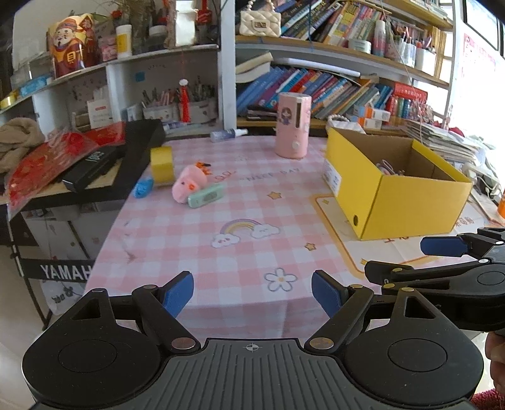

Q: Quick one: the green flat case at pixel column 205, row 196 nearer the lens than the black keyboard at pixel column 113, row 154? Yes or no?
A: yes
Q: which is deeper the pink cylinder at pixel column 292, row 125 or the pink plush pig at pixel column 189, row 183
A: the pink cylinder
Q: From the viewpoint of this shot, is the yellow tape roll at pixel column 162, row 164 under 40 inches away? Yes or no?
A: yes
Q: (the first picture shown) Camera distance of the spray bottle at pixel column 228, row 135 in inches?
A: 26.8 inches
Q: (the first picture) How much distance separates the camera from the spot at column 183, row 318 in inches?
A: 10.4 inches
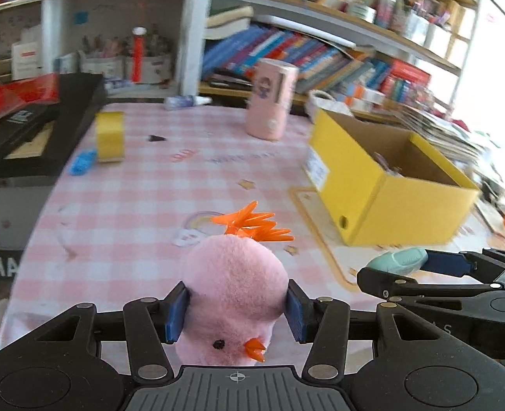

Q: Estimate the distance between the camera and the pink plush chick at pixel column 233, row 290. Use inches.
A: 4.6 inches
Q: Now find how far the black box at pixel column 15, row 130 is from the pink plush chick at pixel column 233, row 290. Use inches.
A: 20.3 inches
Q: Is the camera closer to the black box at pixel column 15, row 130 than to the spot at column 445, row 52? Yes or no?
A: yes
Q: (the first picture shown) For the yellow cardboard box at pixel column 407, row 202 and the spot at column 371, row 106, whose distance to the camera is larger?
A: the spot at column 371, row 106
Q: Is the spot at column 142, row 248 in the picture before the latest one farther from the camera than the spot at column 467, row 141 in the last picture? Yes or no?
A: no
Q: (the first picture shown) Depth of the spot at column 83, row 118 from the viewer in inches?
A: 28.9 inches
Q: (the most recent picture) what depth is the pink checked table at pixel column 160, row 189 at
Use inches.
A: 15.9 inches
